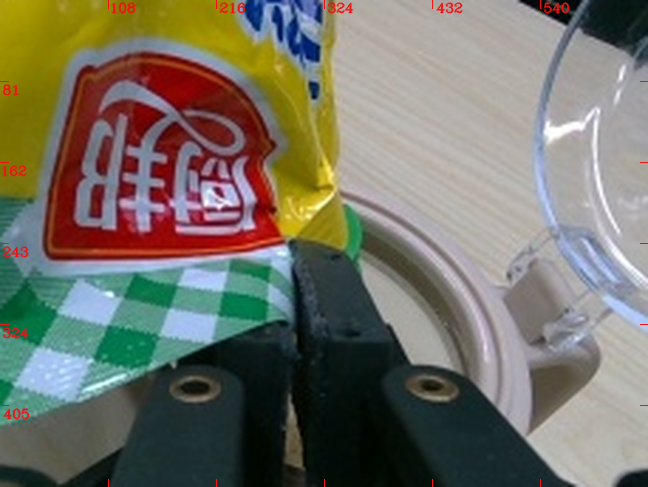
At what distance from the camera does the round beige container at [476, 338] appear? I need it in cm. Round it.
Close to 12 cm.
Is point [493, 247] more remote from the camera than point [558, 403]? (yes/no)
Yes
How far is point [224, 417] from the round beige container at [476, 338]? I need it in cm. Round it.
I get 7 cm.
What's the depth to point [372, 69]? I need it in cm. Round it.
It's about 38 cm away.
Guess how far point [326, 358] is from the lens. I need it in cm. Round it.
It's 8 cm away.
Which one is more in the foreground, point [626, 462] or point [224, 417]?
I'd say point [224, 417].
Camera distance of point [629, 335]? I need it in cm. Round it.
About 28 cm.
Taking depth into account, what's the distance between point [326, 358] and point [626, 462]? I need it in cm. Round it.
Just about 20 cm.
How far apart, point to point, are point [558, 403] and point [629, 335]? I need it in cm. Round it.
Best guess: 15 cm.
